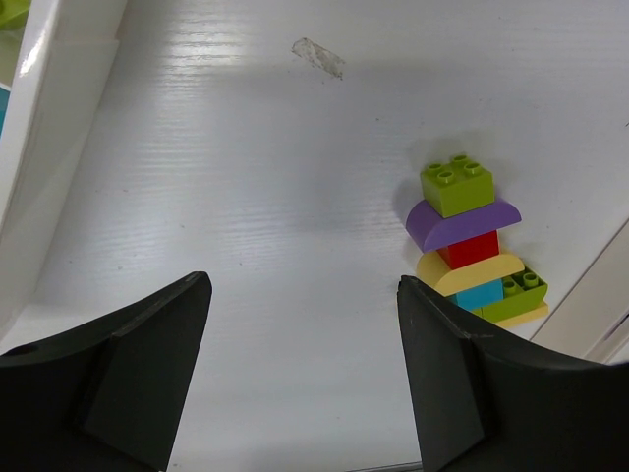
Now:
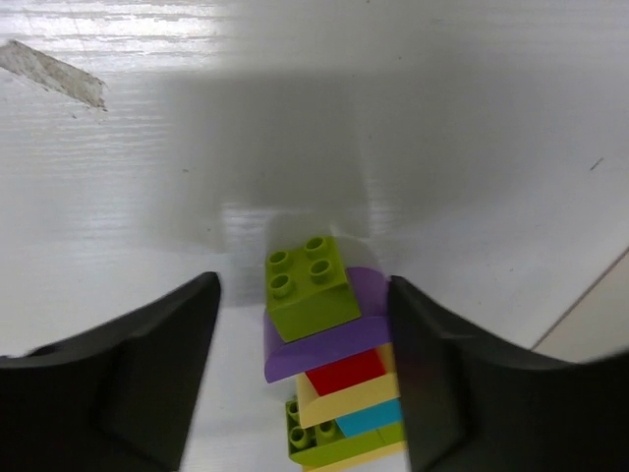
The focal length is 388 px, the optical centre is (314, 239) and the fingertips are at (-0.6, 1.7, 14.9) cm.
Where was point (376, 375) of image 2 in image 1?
[492, 254]
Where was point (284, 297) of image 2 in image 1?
[447, 184]
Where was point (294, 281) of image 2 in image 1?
[454, 175]
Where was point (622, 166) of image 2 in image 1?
out of view
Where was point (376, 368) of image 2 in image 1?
[494, 248]
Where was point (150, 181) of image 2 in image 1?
[358, 125]
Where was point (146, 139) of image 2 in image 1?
[359, 97]
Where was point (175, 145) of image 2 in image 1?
[375, 102]
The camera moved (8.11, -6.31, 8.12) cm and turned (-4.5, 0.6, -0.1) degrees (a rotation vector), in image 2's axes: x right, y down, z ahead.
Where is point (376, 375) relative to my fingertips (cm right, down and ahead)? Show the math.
In image 1: (492, 254)
Lens distortion: small
Without the rotation = (492, 254) rotated by (4.5, -0.6, 0.1) degrees = (487, 224)
Parallax in y = 224 - 375 = -151 px
Pixels from centre = 224 - 239 = -15 px
Depth = (focal length * move down - pixels from centre * move ahead) / parallax = (388 * (-6.31) - (-15) * 8.12) / (-151) = (-2448.28 - (-121.8)) / (-151) = -2326.48 / (-151) = 15.4 cm
Right of the camera = (x - centre x) * depth / focal length = (376 - 314) * 15.4 / 388 = 2.5 cm
Down from the camera = (y - centre y) * depth / focal length = (375 - 239) * 15.4 / 388 = 5.4 cm
From the fingertips = (right, down, depth) - fingertips = (2.5, 5.4, 15.4) - (-0.6, 1.7, 14.9) = (3.1, 3.7, 0.5) cm
Between the fingers? no
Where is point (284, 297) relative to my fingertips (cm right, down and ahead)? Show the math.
In image 1: (447, 184)
Lens distortion: small
Without the rotation = (447, 184) rotated by (4.5, -0.6, 0.1) degrees = (444, 153)
Parallax in x = 444 - 284 = 160 px
Pixels from centre = 444 - 314 = 130 px
Depth = (focal length * move right - pixels from centre * move ahead) / parallax = (388 * 8.11 - 130 * 8.12) / 160 = (3146.68 - 1055.6) / 160 = 2091.08 / 160 = 13.1 cm
Right of the camera = (x - centre x) * depth / focal length = (284 - 314) * 13.1 / 388 = -1.0 cm
Down from the camera = (y - centre y) * depth / focal length = (297 - 239) * 13.1 / 388 = 2.0 cm
From the fingertips = (right, down, depth) - fingertips = (-1.0, 2.0, 13.1) - (-0.6, 1.7, 14.9) = (-0.4, 0.3, -1.8) cm
Between the fingers? maybe
